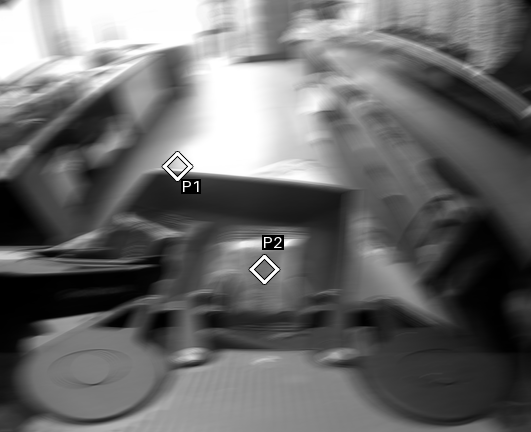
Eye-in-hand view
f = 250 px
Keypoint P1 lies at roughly 0.93 m from the camera.
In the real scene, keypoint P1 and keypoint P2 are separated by 0.91 m, point to point.
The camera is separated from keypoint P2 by 0.13 m.
